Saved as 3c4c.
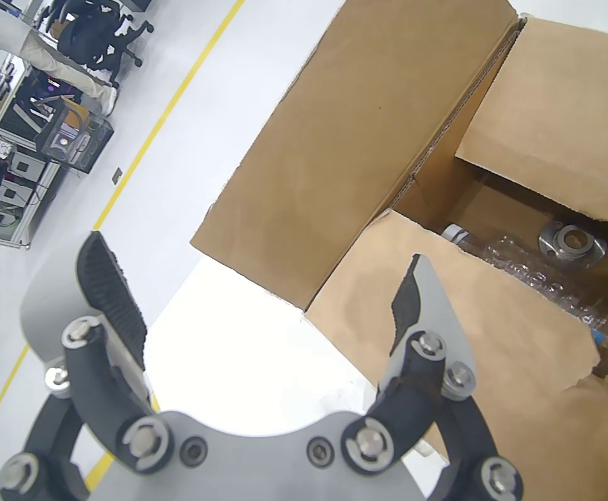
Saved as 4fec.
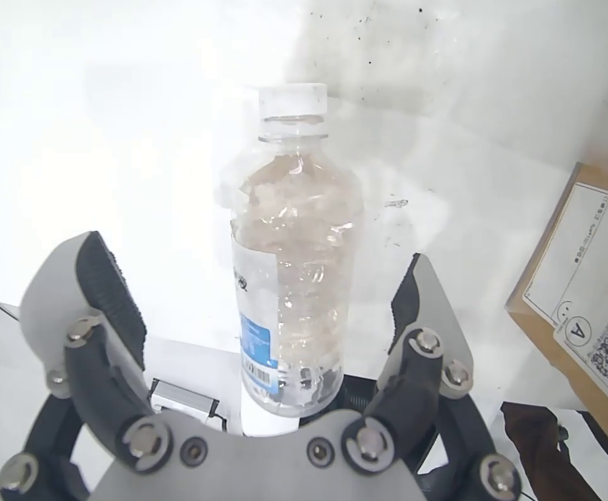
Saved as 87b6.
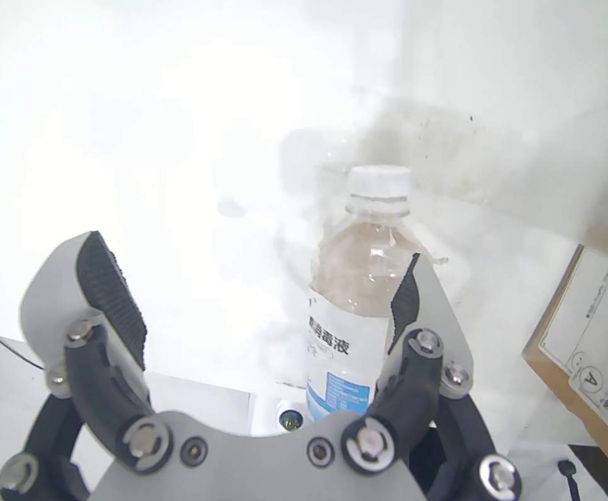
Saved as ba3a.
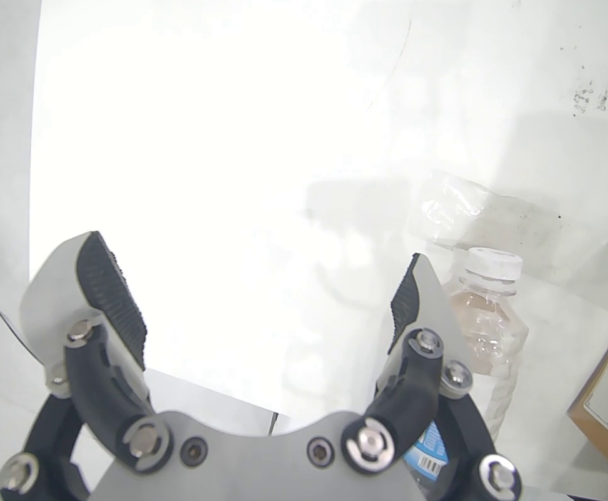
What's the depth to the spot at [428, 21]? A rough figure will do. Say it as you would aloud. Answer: One hundred ninety-one millimetres
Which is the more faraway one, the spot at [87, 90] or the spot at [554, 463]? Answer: The spot at [554, 463]
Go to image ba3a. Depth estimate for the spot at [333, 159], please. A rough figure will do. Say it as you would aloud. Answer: Two hundred seventeen millimetres
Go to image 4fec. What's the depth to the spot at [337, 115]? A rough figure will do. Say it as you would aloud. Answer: One hundred fifty-seven millimetres
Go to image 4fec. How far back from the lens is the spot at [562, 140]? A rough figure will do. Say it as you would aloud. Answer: One hundred sixty-three millimetres
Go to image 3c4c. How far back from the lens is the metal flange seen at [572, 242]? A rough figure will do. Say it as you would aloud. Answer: Three hundred twenty millimetres
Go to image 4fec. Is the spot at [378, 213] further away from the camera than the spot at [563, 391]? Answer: Nope
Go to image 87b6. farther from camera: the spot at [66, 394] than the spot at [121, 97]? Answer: Nope
